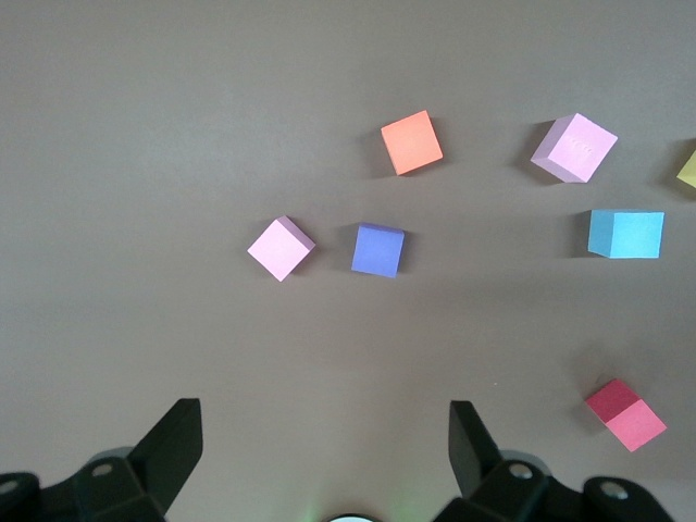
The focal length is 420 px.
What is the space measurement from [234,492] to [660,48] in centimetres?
91.6

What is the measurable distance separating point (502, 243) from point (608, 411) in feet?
0.939

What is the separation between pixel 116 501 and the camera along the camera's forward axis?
8.9 centimetres

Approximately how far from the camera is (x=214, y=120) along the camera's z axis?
591 mm

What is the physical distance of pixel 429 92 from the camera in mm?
570

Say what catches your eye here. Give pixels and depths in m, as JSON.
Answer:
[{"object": "orange block", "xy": [412, 143], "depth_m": 0.526}, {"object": "purple block", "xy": [377, 250], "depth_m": 0.556}, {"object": "pink block", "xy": [282, 248], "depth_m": 0.563}]

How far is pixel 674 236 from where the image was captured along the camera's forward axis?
1.943 ft

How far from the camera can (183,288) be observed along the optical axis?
644 mm

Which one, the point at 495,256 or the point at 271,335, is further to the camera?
the point at 271,335

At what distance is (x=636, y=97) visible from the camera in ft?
1.832

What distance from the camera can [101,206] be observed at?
2.048 feet

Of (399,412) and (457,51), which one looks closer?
(457,51)

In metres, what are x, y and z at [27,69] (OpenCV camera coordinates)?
(-0.456, -0.277, 0.590)

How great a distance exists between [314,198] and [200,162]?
0.565ft

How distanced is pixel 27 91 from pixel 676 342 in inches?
39.89

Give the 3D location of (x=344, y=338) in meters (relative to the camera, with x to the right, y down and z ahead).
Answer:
(-0.011, 0.112, 0.647)

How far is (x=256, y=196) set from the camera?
0.610 meters
